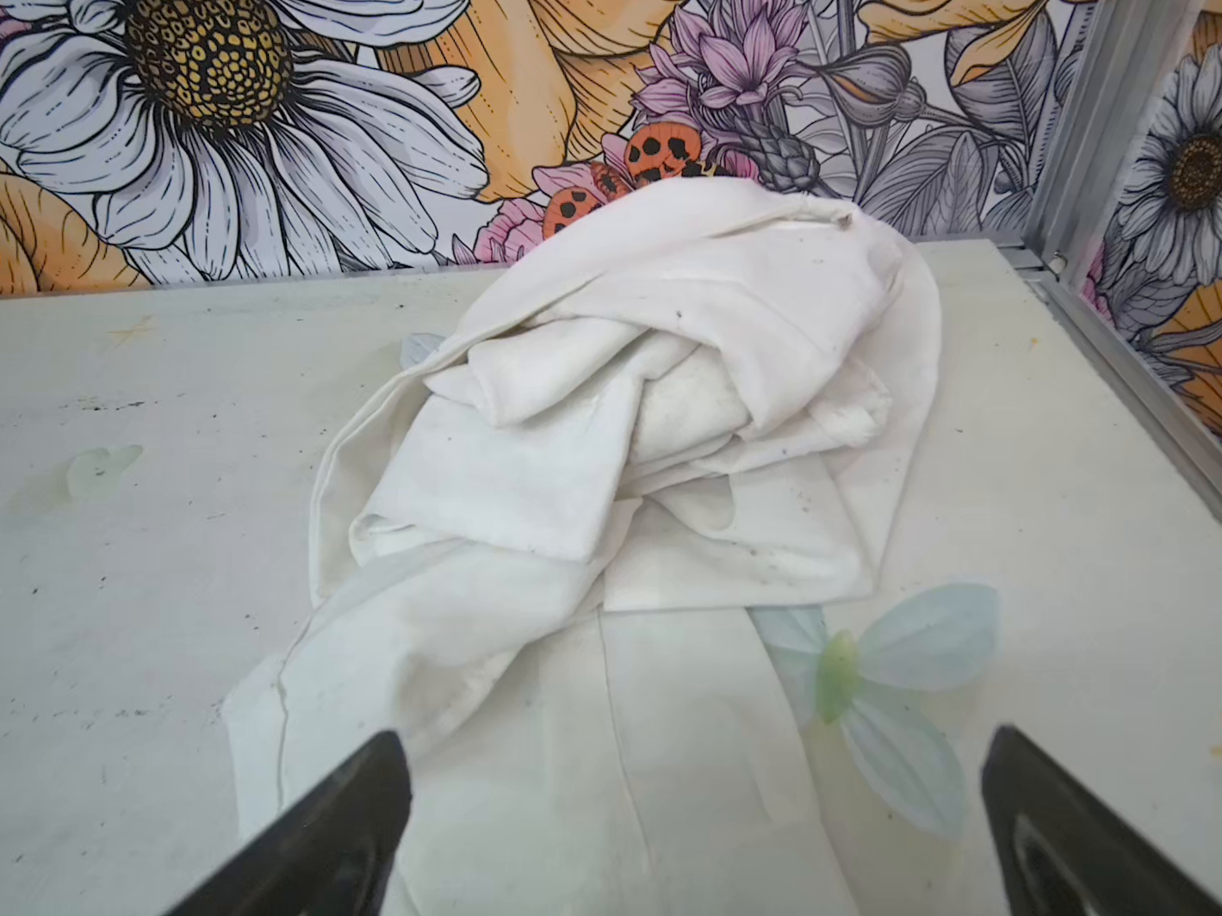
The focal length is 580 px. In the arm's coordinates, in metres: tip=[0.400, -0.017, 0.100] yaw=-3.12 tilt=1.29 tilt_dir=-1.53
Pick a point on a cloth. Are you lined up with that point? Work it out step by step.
Cloth: at (638, 456)
Going straight down, the gripper lands at: (708, 893)
Error right in the picture ≈ -0.017 m
Error up in the picture ≈ 0.094 m
Picture right, in the arm's axes = (cos(yaw), sin(yaw)) = (cos(-3.12), sin(-3.12)) = (-1.000, -0.022)
Picture up, in the arm's axes = (-sin(yaw), cos(yaw)) = (0.022, -1.000)
Move = error right × picture right + error up × picture up = -0.017 × (-1.000, -0.022) + 0.094 × (0.022, -1.000) = (0.019, -0.094) m
Goal = tip + move = (0.400, -0.017) + (0.019, -0.094) = (0.419, -0.111) m
Distance to move = √(0.019² + (-0.094)²) = 0.096 m
Lined up (within 0.02 m)? 0.096 ≥ 0.02, so no
